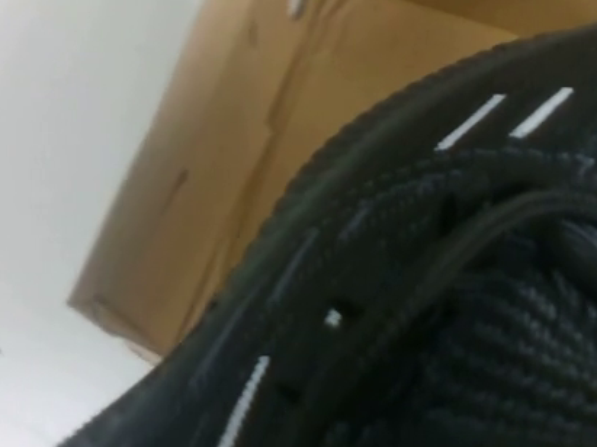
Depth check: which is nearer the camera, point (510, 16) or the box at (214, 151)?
The box at (214, 151).

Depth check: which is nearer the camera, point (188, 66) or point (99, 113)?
Point (188, 66).

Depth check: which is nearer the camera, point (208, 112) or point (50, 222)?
Point (208, 112).

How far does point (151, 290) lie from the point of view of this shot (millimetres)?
Approximately 295 millimeters.

